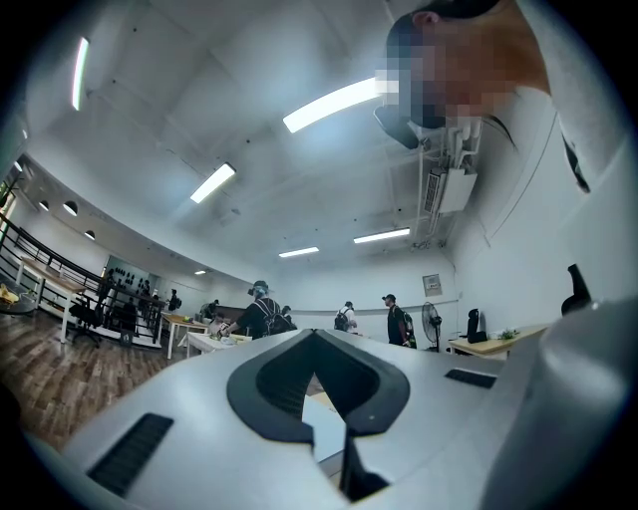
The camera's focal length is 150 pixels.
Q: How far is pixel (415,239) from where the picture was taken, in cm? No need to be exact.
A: roughly 373 centimetres
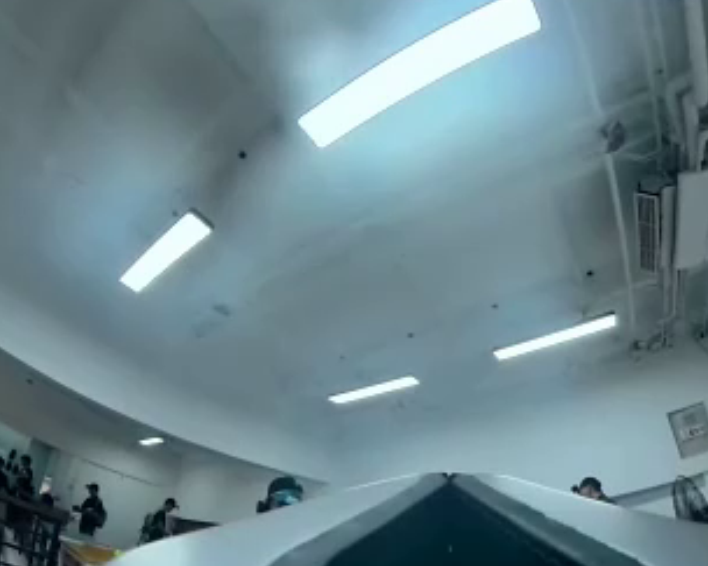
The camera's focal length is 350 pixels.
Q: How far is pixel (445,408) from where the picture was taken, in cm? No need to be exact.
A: roughly 482 centimetres
